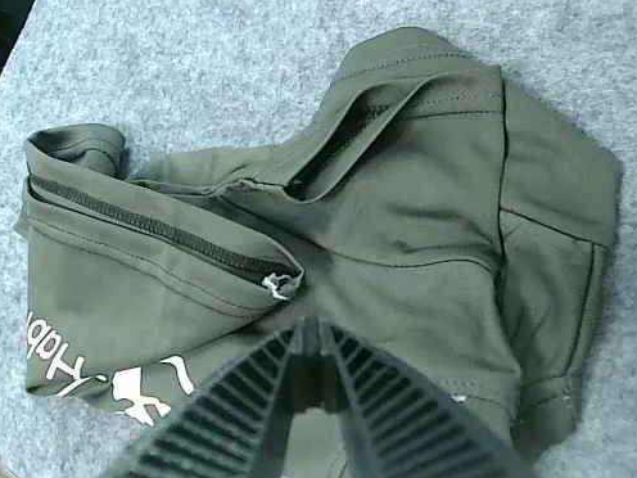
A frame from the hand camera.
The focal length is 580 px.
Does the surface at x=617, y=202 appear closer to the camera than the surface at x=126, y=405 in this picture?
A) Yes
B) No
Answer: A
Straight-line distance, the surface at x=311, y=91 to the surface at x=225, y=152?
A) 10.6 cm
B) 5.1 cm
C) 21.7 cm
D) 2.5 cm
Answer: B
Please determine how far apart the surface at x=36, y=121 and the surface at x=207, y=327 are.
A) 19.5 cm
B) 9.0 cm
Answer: A
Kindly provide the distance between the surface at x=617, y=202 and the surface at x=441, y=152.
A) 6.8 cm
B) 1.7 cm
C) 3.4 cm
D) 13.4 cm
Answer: A
